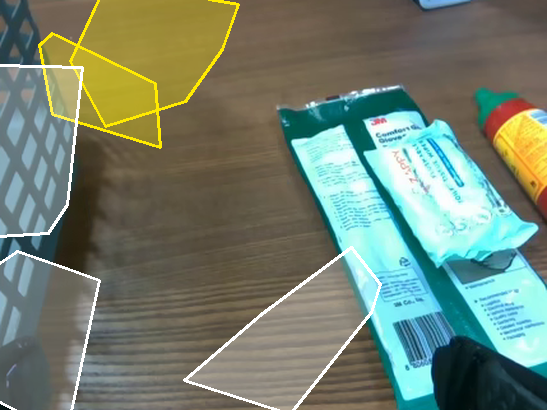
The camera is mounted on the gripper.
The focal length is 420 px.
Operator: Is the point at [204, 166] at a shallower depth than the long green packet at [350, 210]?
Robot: Nope.
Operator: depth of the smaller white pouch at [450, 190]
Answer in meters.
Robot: 0.318 meters.
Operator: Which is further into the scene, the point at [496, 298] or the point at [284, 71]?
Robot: The point at [284, 71].
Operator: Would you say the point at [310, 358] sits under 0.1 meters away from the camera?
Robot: Nope.
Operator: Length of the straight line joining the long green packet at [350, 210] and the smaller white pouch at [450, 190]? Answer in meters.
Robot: 0.076 meters.
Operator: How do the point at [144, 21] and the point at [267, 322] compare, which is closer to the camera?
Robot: The point at [267, 322].
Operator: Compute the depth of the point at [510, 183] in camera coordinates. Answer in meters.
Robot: 0.371 meters.
